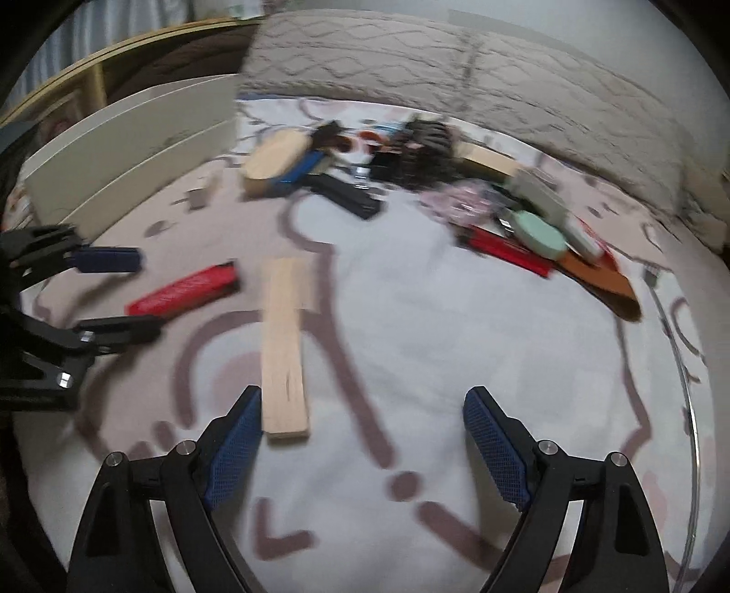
(1) Which one is more distant from the lens: the spot at (455,194) or the spot at (486,347)?
Solution: The spot at (455,194).
(2) What's the depth of the spot at (194,309) in this frame, in cm?
Solution: ~13.8 cm.
(3) Can you tell how far the spot at (307,138) is from the camera, in cm?
Solution: ~23.5 cm.
(4) What's the depth to the spot at (413,93), in cm?
Solution: ~49.5 cm.
(5) Give the 3D distance separating the spot at (307,138) and the spot at (194,309). Give it in cm.
Solution: ~20.0 cm.
(6) What's the distance from my viewpoint to the spot at (603,325), in cm?
Solution: ~15.3 cm.
(7) What's the z-distance of the spot at (292,218) from the camera, in cm?
Solution: ~19.7 cm.
